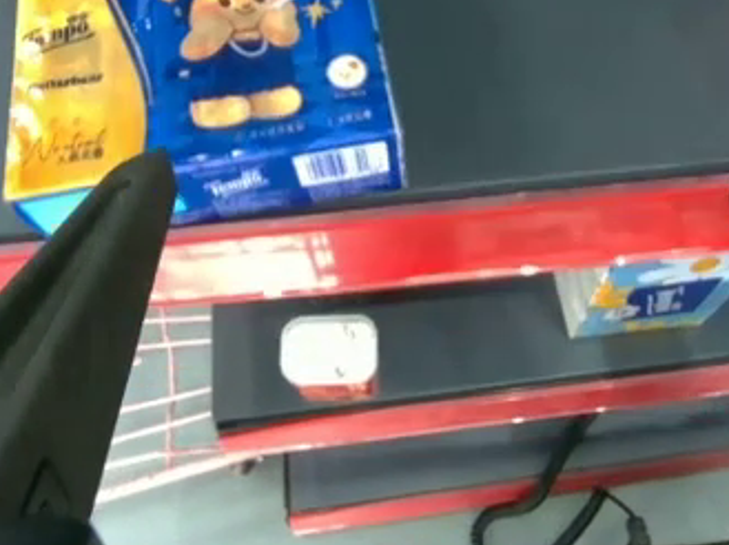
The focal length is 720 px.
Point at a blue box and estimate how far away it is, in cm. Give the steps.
Pixel: (200, 38)
Opposite edges: (15, 92), (377, 40)
Span in the image = sqrt((377 - 15)^2 + (92 - 40)^2) = 366 px
Actual span ≈ 15.1 cm
Depth = focal length * actual span / span in the image = 720 * 15.1 / 366 = 29.7 cm
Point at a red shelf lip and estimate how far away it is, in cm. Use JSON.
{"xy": [437, 242], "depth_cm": 32.9}
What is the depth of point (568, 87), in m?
0.34
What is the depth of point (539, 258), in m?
0.34
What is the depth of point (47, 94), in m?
0.29
